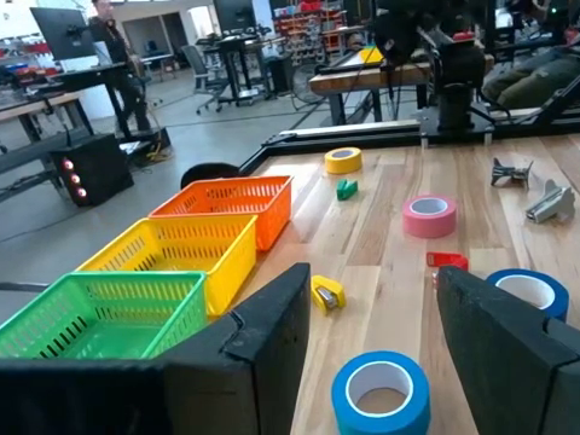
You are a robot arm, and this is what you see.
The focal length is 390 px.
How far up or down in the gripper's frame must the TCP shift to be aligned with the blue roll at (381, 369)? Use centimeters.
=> Down: 12.8 centimetres.
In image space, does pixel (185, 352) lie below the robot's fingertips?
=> Yes.
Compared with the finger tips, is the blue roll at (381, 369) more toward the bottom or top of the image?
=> Bottom.
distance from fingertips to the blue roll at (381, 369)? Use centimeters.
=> 17.4 centimetres.
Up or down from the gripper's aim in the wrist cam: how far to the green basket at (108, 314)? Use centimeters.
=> Down: 15.6 centimetres.
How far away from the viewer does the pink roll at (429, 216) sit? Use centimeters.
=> 43.2 centimetres.
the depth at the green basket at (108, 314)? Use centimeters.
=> 37.2 centimetres.
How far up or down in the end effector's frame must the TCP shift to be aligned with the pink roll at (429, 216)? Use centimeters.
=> Down: 8.8 centimetres.
